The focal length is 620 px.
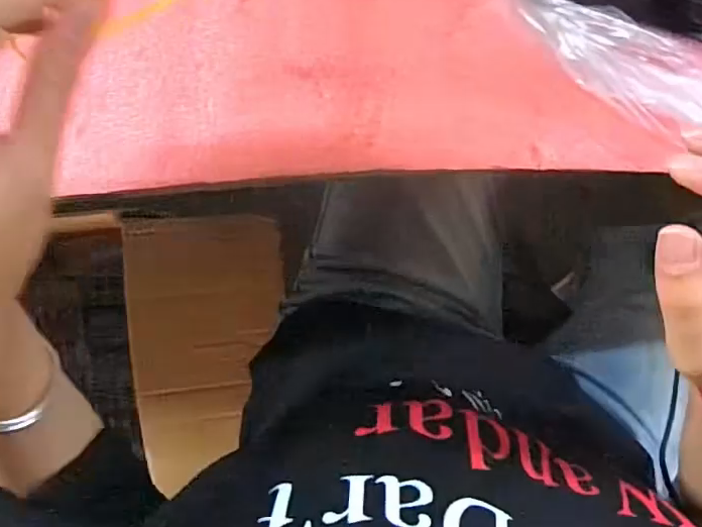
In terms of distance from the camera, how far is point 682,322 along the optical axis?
0.597 feet

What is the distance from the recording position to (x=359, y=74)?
0.796ft

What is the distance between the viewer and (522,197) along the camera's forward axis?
1.680ft

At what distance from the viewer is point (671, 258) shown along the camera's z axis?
0.577ft

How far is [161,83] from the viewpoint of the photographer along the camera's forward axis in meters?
0.250

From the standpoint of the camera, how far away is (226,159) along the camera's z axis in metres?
0.247
